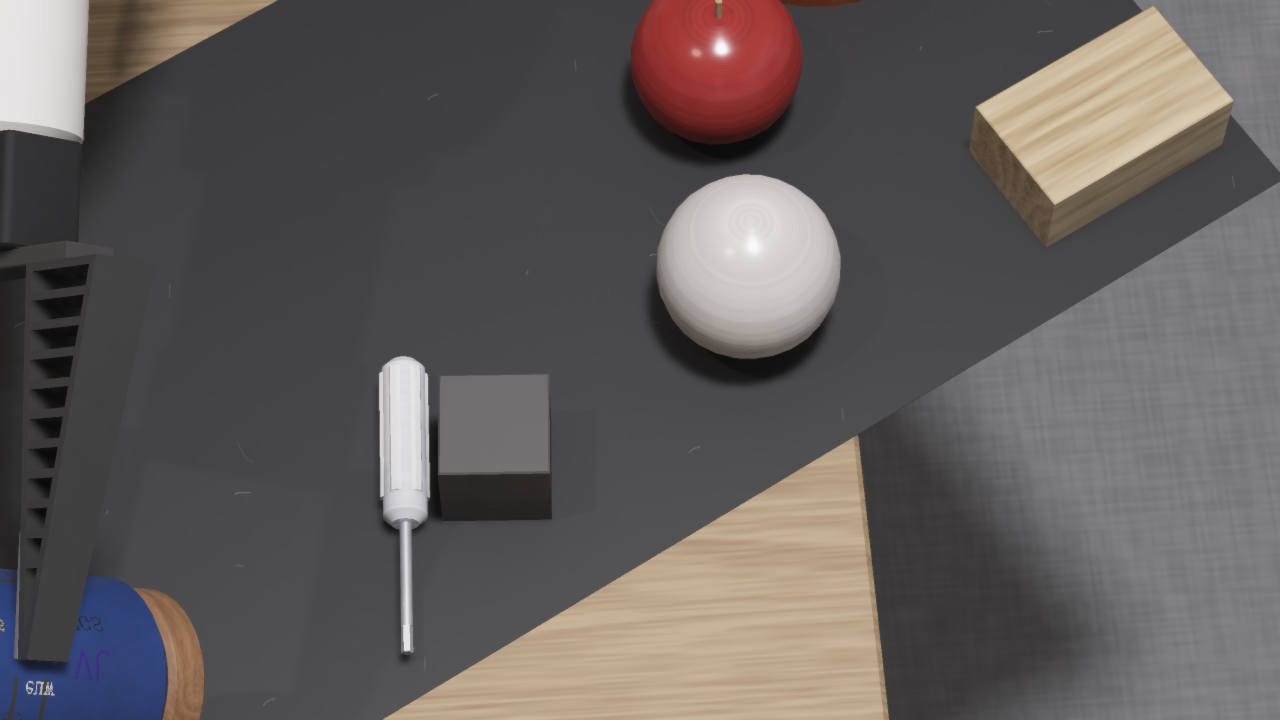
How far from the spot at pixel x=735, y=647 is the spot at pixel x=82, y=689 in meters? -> 0.27 m
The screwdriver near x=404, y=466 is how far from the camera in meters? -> 1.34 m
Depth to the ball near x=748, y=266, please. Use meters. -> 1.32 m
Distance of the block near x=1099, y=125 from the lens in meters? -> 1.39 m
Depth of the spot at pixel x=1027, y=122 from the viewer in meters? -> 1.39 m
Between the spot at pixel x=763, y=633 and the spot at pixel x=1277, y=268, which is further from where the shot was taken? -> the spot at pixel x=1277, y=268
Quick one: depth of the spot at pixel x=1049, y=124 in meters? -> 1.39 m
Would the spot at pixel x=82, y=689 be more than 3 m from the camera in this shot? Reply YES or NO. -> NO
